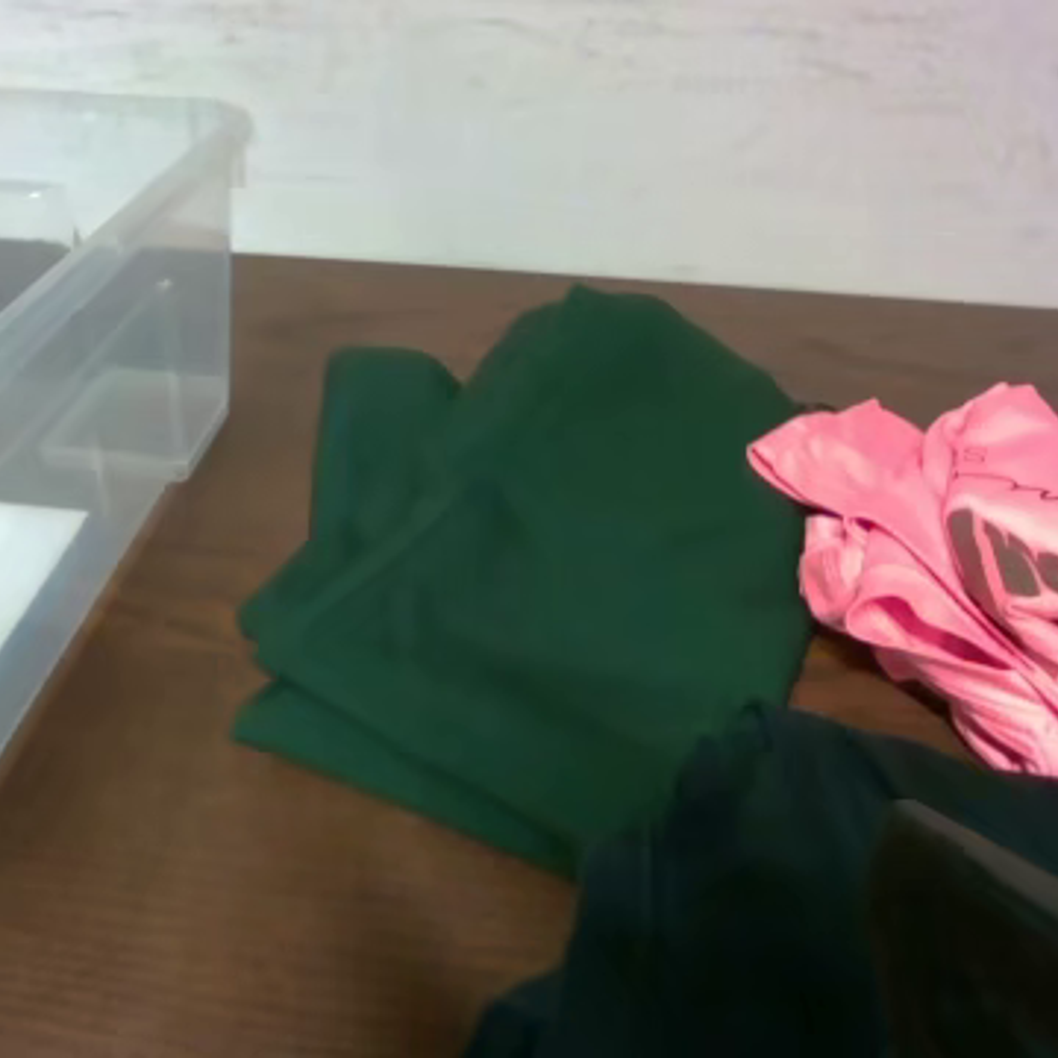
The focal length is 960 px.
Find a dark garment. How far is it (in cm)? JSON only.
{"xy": [527, 615], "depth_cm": 31.6}
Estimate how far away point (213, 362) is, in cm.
42.9
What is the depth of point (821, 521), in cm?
34.4
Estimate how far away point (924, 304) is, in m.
0.581
